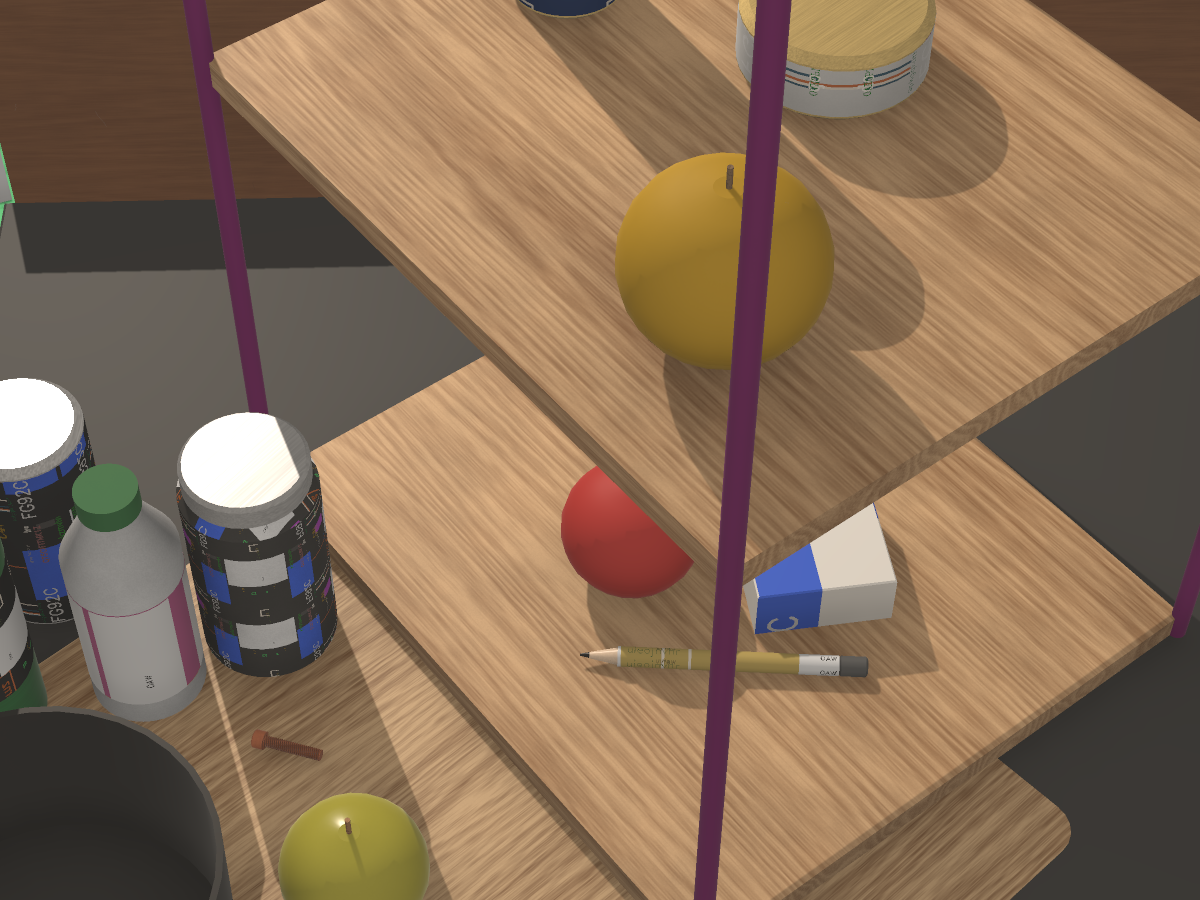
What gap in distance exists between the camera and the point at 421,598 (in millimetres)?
1207

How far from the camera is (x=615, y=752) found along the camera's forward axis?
45.15 inches

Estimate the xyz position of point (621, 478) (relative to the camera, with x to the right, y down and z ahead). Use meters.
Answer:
(0.008, 0.011, 0.896)

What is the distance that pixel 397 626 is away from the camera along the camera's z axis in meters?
1.204

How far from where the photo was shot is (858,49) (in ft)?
3.261

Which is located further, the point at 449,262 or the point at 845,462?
the point at 449,262

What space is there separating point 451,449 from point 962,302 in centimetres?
39.9

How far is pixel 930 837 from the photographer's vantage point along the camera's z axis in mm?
1133

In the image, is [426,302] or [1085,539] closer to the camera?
[1085,539]

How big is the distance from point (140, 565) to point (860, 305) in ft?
1.204

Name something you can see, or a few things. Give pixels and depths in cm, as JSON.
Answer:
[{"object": "bolt", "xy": [284, 746], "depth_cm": 115.7}, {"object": "pen", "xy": [743, 661], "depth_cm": 117.1}]

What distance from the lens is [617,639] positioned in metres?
1.191

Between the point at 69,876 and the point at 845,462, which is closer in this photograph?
the point at 845,462

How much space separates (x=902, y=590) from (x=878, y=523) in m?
0.039

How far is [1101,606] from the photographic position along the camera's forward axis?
1206 millimetres

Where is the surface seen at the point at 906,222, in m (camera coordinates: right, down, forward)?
(0.126, -0.094, 0.977)

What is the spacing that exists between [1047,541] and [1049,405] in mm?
110

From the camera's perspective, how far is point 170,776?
1.067 metres
